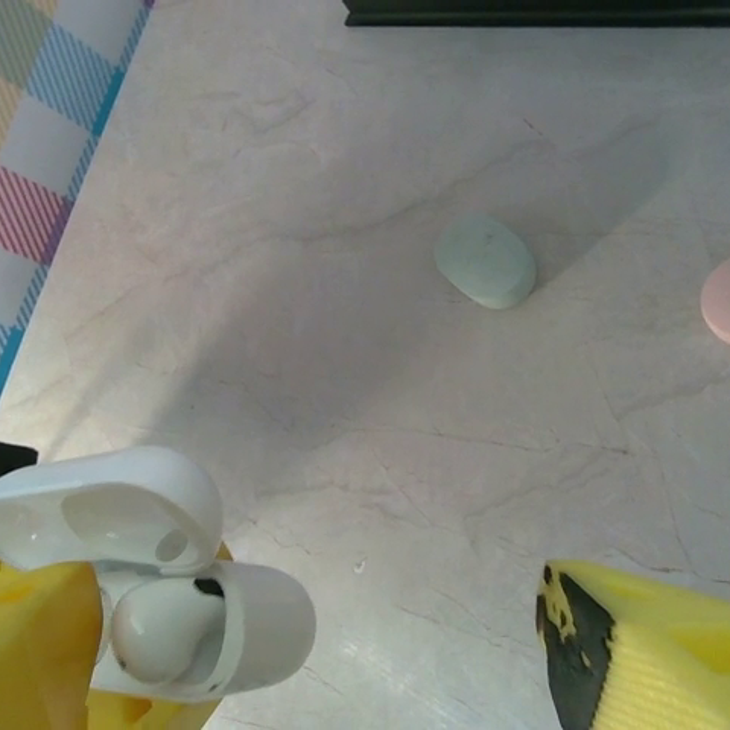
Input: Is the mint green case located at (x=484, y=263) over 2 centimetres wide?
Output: yes
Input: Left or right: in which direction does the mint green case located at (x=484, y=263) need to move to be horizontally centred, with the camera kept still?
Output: left
